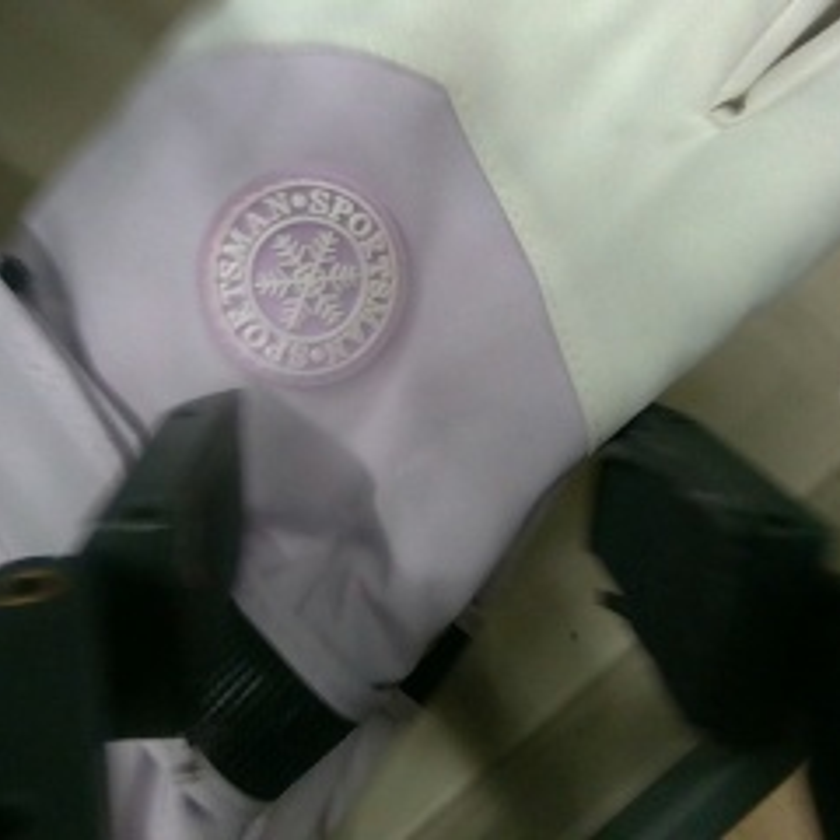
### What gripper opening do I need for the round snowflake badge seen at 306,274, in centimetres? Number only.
2.4

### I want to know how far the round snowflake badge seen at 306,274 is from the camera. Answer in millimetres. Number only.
94

